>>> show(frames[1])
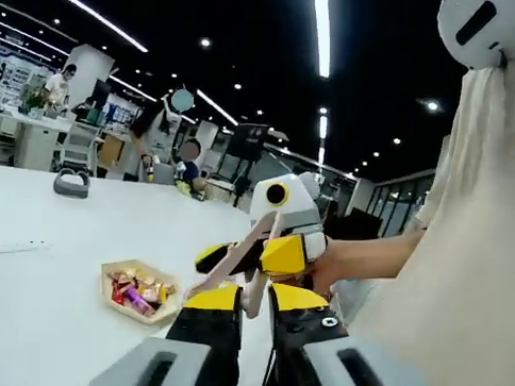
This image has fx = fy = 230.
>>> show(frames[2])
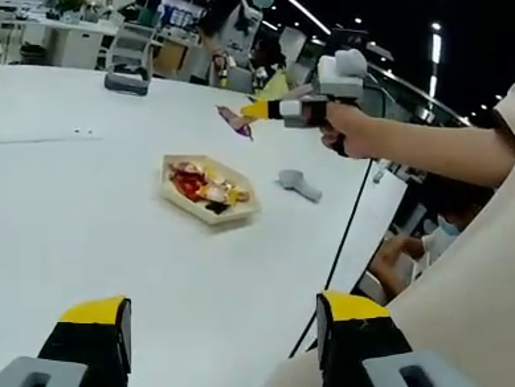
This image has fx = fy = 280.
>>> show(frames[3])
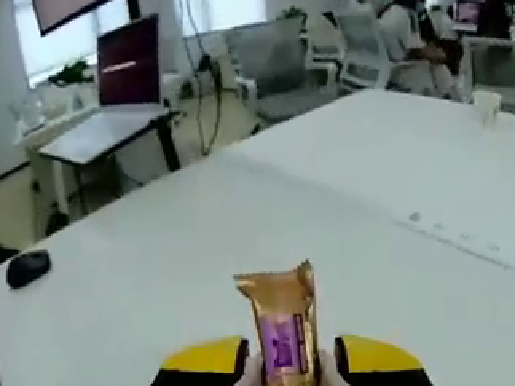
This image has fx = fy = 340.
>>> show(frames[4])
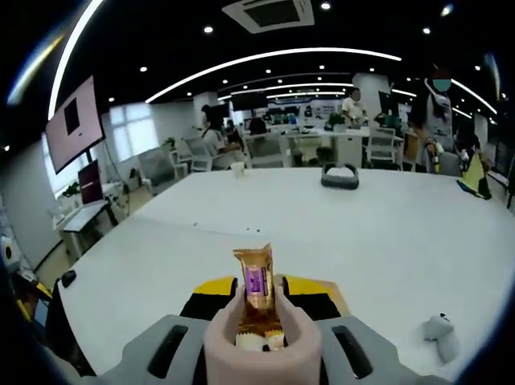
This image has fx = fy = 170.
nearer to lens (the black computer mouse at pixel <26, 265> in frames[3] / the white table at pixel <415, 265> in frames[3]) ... the white table
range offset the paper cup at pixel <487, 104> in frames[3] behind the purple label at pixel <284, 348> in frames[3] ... 0.52 m
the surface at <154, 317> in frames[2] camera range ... 0.28 m
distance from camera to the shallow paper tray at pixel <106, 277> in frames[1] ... 0.40 m
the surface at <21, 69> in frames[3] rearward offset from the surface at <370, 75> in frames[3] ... 1.29 m
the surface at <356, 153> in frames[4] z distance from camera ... 2.26 m
